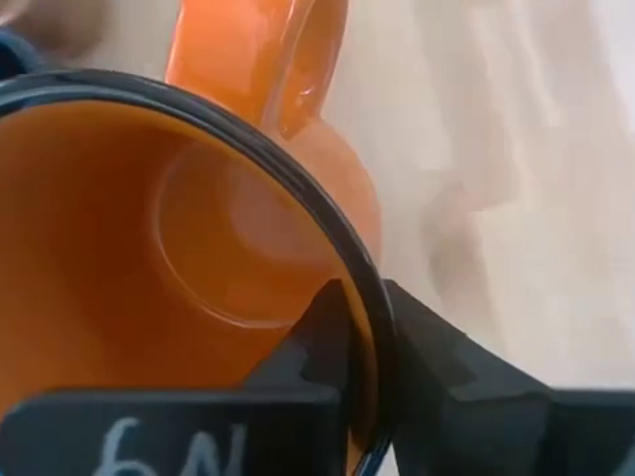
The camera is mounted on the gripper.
The spot at pixel [115, 146] has a depth from the camera of 13 cm.
Of the spot at pixel [86, 283] and the spot at pixel [396, 37], nearest the camera position is the spot at pixel [86, 283].
Straight-line distance, the spot at pixel [527, 327] to the spot at pixel [99, 306]: 35 cm.
The real-world distance between the spot at pixel [396, 37] and the spot at pixel [86, 283] is approximately 38 cm.
Measured from the camera, the spot at pixel [527, 327] is 38 cm away.
The image puts the spot at pixel [12, 241] at a depth of 12 cm.
The spot at pixel [221, 263] and the spot at pixel [12, 241] sit about 7 cm from each other.
